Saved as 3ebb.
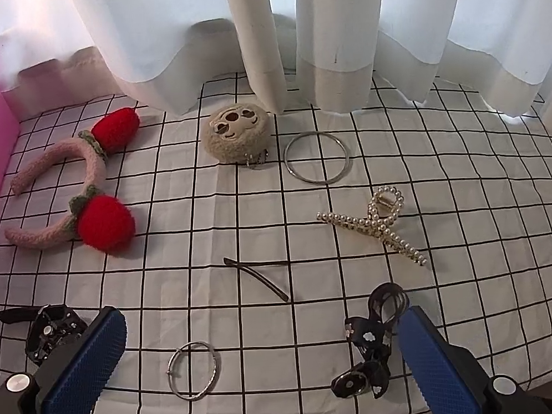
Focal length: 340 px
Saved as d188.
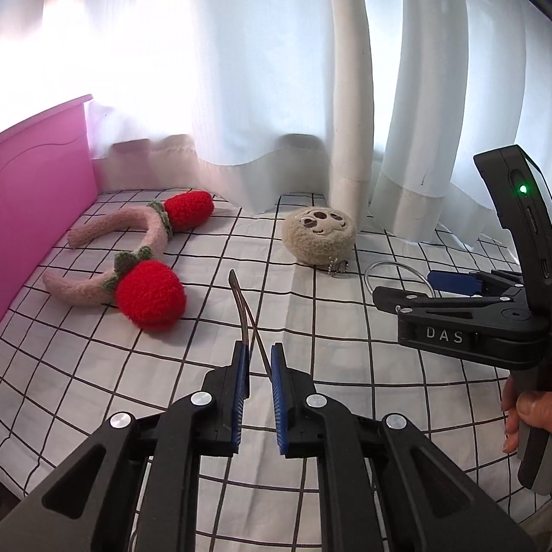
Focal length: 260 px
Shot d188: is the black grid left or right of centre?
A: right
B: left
B
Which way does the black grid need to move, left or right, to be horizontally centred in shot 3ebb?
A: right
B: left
B
